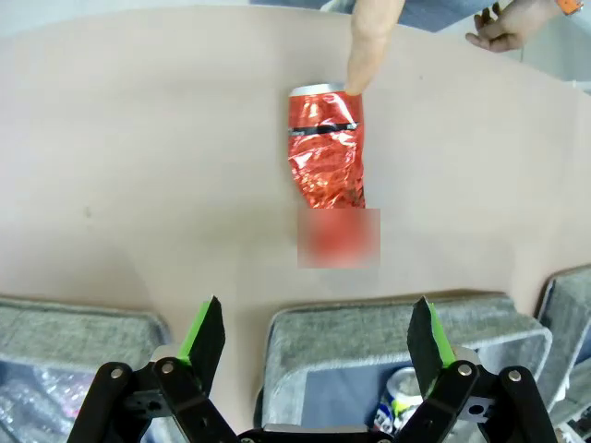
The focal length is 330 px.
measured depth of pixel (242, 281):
11.0 inches
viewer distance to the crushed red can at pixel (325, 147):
8.8 inches
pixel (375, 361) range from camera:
8.7 inches
